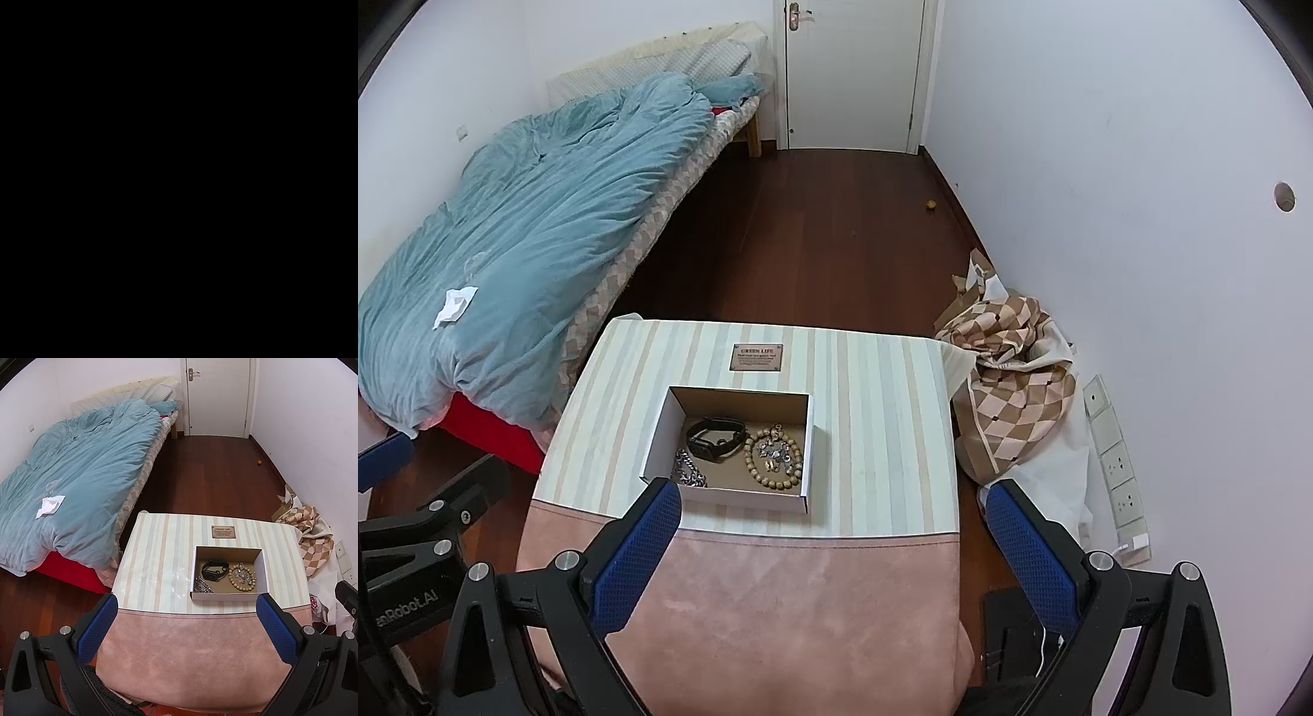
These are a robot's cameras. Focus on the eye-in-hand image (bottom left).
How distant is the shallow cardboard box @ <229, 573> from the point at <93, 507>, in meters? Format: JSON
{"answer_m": 0.433}
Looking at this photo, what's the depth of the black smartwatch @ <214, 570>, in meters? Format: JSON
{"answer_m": 0.447}
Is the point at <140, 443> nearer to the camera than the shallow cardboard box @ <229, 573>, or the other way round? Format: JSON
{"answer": "shallow cardboard box @ <229, 573>"}
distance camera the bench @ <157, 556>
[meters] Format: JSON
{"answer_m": 0.488}
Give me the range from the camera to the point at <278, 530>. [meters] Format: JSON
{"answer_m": 0.513}
